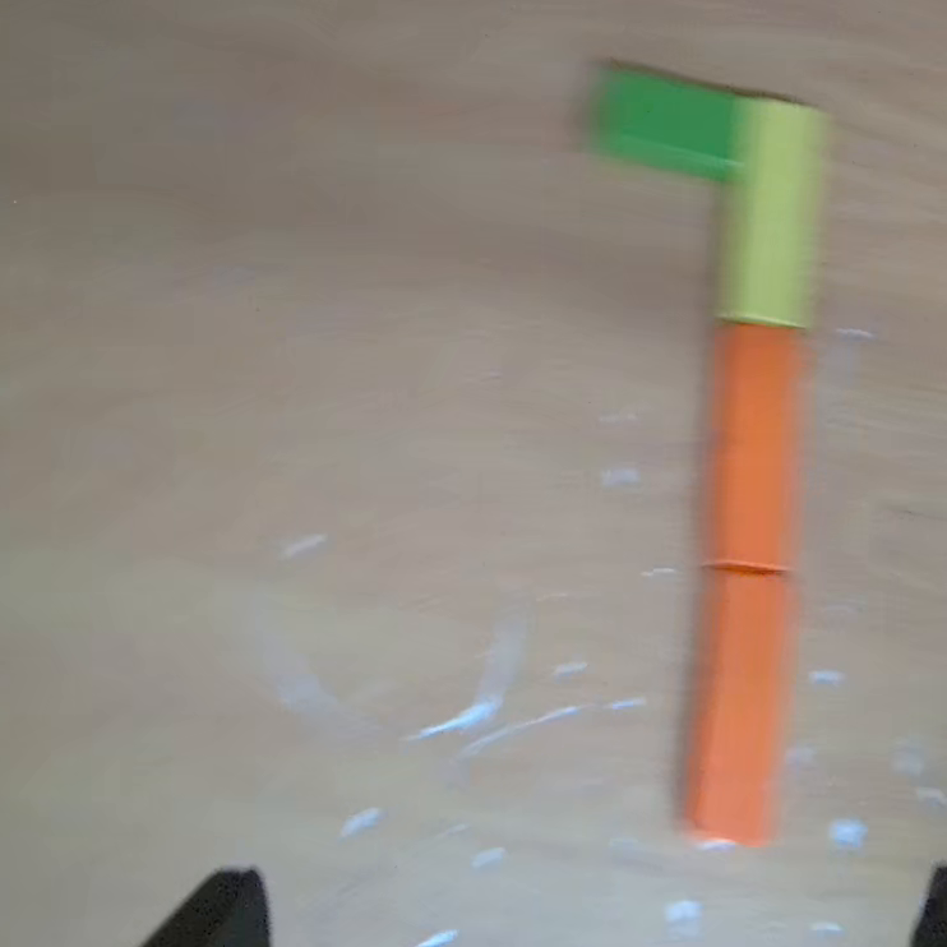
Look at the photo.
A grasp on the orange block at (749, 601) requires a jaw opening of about 1.3 inches.
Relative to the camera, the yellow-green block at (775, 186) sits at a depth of 13.8 inches.
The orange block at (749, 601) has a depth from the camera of 12.6 inches.
